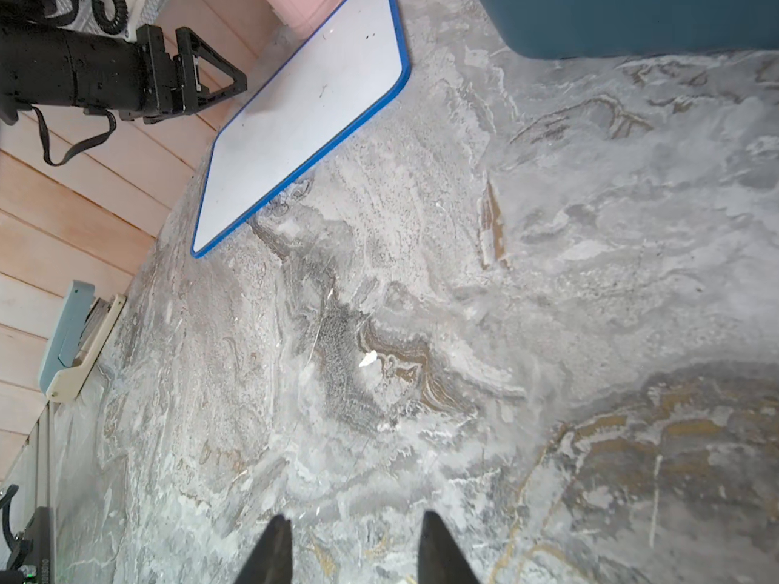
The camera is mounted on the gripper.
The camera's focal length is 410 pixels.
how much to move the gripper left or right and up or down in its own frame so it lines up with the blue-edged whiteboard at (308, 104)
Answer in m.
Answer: 0.054 metres left, 0.074 metres up.
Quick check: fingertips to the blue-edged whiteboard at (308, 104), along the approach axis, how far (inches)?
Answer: Roughly 15.3 inches.
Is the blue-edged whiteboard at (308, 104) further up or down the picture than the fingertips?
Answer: Up.
